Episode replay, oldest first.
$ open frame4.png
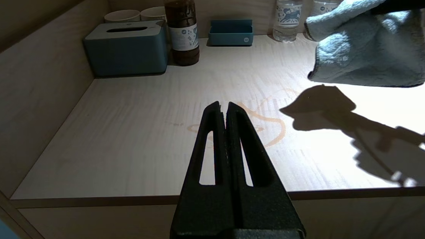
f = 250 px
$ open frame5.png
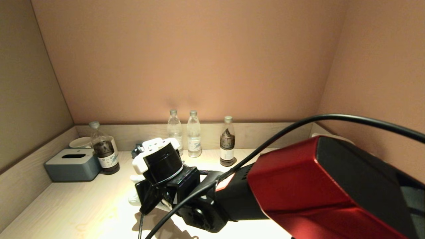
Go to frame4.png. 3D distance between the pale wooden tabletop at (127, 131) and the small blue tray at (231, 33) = 415 millimeters
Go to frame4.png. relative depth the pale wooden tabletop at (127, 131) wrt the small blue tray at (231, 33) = -267 millimeters
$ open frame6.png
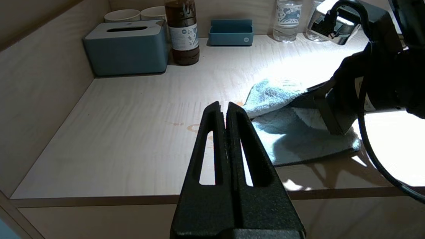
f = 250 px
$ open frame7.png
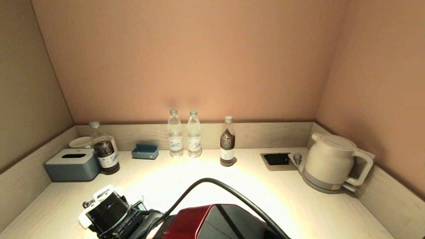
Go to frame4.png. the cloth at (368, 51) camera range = 311 millimeters
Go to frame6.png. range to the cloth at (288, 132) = 392 millimeters
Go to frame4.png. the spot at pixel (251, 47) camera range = 658 millimeters
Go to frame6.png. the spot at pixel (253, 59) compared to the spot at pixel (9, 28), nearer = the spot at pixel (9, 28)
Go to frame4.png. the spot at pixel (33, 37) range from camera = 364 millimeters
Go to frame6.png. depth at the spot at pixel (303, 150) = 361 millimeters
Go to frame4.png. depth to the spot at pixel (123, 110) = 456 millimeters
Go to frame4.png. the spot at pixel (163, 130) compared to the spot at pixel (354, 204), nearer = the spot at pixel (354, 204)
